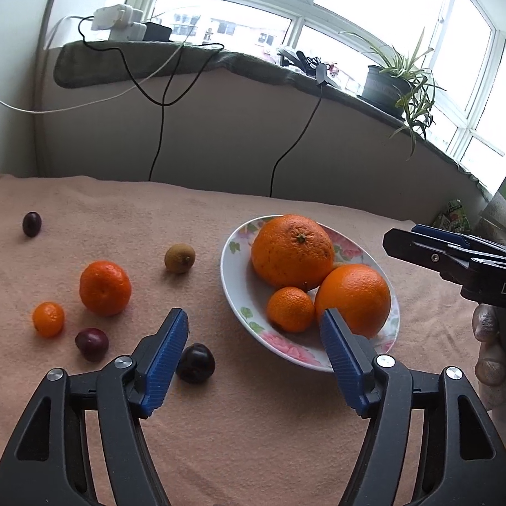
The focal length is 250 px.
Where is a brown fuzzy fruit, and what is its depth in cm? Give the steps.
Location: (179, 258)
Edge pixels: (164, 259), (195, 259)
Apparent size = 195 - 164 = 31 px
True size ≈ 2.7 cm
Depth = focal length · true size / apparent size = 250 · 2.7 / 31 = 21.8 cm
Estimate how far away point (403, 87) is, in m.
0.399
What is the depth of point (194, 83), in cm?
32.6
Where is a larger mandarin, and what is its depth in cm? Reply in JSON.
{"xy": [105, 288], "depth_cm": 15.0}
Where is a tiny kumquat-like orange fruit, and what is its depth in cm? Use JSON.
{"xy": [48, 319], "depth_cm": 12.5}
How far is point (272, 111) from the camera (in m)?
0.406
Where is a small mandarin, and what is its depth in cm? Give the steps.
Location: (290, 309)
Edge pixels: (279, 328), (303, 291)
Apparent size = √((303 - 279)² + (328 - 291)²) = 44 px
True size ≈ 3.3 cm
Depth = focal length · true size / apparent size = 250 · 3.3 / 44 = 18.8 cm
